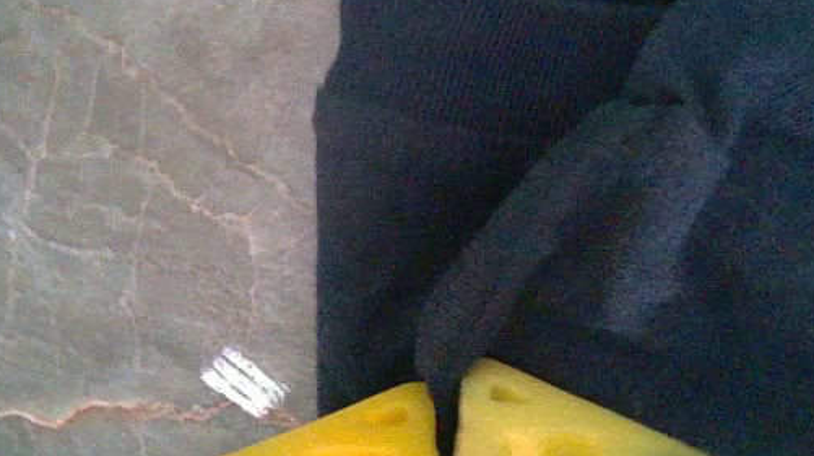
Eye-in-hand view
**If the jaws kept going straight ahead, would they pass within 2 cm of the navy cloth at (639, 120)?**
no

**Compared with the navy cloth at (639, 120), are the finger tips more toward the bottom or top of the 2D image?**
bottom

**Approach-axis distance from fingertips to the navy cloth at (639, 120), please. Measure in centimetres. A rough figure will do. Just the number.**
3

